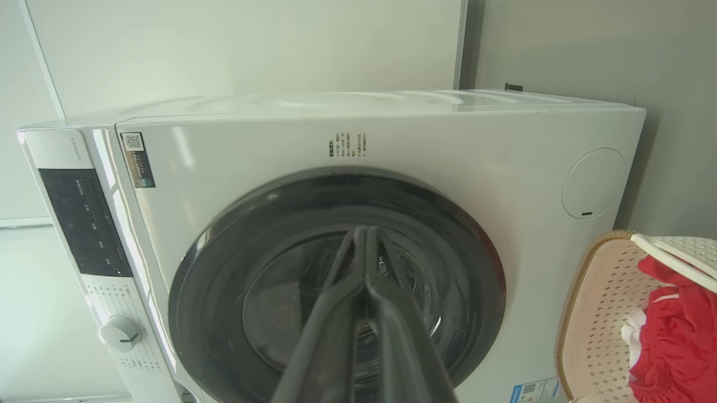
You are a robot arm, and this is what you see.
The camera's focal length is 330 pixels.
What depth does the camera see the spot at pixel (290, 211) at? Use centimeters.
approx. 41.8 cm
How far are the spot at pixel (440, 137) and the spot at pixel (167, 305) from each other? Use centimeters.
approx. 44.8 cm
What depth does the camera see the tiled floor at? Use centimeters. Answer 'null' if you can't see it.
null
